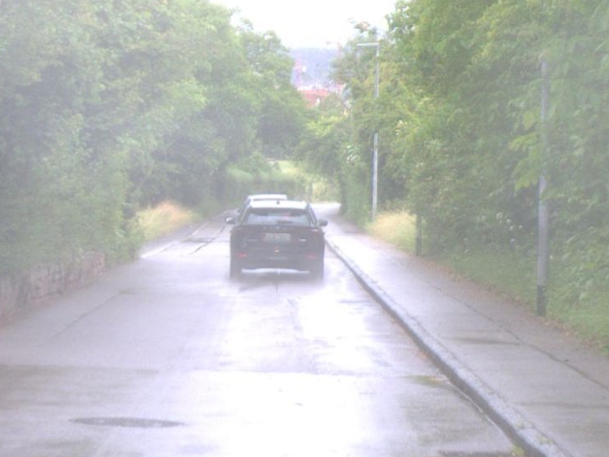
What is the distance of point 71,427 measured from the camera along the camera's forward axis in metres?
18.4

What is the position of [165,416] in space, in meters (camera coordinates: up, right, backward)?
(-1.25, -0.94, -19.37)

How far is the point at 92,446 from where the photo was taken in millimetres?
17000

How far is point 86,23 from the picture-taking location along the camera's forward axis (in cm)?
3241

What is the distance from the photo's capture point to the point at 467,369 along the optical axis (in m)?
26.4

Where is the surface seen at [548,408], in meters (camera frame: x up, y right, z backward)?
(-1.24, 1.69, -19.98)

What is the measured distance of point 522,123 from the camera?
39771 mm

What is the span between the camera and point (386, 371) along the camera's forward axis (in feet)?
85.3

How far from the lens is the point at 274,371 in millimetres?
25356

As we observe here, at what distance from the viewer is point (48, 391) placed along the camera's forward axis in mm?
21627

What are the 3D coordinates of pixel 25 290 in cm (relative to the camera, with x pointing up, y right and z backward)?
(-75, -338, -3486)

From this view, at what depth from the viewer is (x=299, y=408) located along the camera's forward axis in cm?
2080
